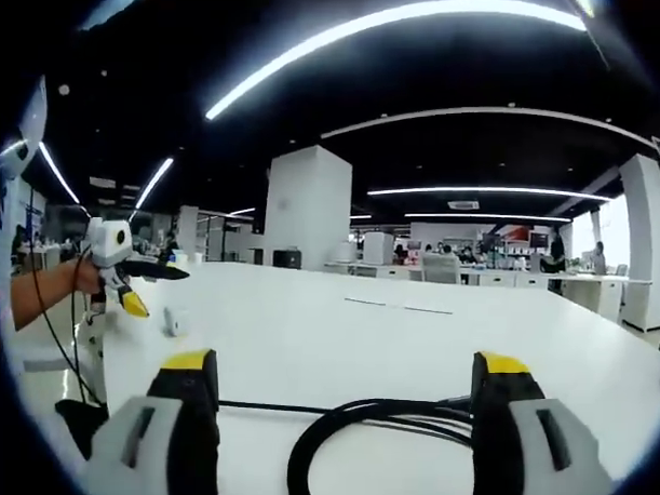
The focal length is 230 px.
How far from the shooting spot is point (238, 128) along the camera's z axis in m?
2.97

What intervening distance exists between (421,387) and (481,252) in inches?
239.47

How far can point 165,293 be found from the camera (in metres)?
0.50

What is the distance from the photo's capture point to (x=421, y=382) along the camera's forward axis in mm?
190

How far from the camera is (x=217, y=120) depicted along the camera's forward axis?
2710 millimetres

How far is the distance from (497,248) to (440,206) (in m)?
1.92

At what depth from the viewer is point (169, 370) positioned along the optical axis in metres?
0.07

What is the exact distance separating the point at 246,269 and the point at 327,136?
8.916 feet

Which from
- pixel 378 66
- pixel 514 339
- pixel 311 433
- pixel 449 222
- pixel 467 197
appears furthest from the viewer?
pixel 449 222

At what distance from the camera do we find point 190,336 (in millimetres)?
269

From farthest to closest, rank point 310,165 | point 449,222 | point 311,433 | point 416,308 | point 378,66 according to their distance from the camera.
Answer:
1. point 449,222
2. point 310,165
3. point 378,66
4. point 416,308
5. point 311,433

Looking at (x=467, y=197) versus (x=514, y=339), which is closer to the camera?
(x=514, y=339)

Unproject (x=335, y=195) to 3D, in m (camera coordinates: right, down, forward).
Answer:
(0.086, -0.879, 3.761)

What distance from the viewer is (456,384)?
175mm

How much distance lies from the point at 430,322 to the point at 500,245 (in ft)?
19.77

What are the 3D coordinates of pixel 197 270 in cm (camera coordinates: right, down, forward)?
(-74.2, 12.1, 111.4)

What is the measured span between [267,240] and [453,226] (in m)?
4.40

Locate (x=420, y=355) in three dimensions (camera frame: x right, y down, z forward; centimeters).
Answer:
(11.7, 14.0, 25.7)

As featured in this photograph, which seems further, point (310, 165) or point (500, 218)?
point (500, 218)

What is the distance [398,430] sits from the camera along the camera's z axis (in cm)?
12.1

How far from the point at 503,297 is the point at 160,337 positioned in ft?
3.07

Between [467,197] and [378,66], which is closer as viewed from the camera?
[378,66]

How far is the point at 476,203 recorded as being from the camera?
4585mm
